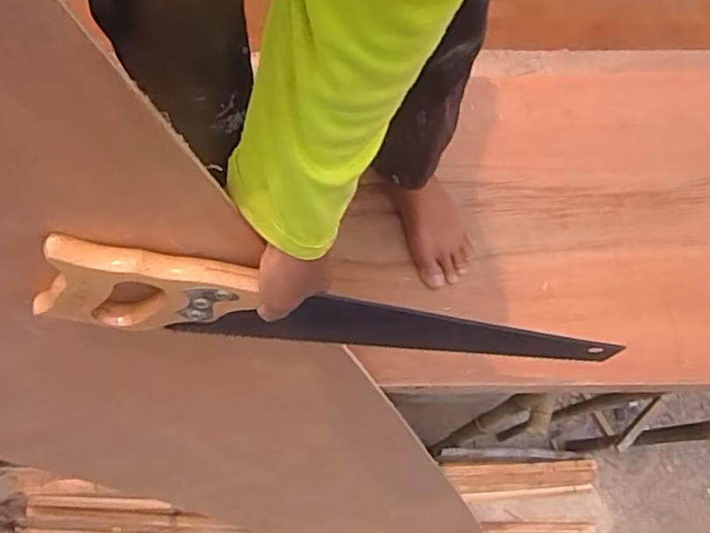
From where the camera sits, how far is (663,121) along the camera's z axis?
1022mm

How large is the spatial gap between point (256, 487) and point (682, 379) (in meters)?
0.91

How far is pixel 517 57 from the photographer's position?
1269 millimetres

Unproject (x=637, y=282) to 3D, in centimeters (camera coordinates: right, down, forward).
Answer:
(40.5, 2.3, 89.1)

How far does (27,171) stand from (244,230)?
15.1 centimetres

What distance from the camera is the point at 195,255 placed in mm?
487

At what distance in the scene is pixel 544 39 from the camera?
3.878ft

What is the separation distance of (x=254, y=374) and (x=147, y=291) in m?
0.25

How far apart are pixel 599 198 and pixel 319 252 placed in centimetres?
63.8

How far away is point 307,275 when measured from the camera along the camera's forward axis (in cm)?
47.7

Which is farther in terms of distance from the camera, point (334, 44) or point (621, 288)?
point (621, 288)

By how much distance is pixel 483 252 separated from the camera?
904 millimetres

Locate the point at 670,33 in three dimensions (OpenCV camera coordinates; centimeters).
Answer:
(58.9, -43.5, 116.0)

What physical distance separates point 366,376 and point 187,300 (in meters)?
0.34

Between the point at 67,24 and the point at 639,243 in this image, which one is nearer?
the point at 67,24

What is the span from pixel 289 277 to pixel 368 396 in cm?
42.9

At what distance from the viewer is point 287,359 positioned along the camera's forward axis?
728 mm

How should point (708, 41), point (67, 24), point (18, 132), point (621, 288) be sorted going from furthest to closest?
1. point (708, 41)
2. point (621, 288)
3. point (18, 132)
4. point (67, 24)

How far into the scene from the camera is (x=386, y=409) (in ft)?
3.03

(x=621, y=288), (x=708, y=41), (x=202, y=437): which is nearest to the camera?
(x=621, y=288)

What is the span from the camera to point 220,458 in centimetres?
113.3

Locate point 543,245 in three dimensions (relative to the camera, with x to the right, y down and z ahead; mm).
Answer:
(275, -31, 909)

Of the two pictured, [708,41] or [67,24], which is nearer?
[67,24]
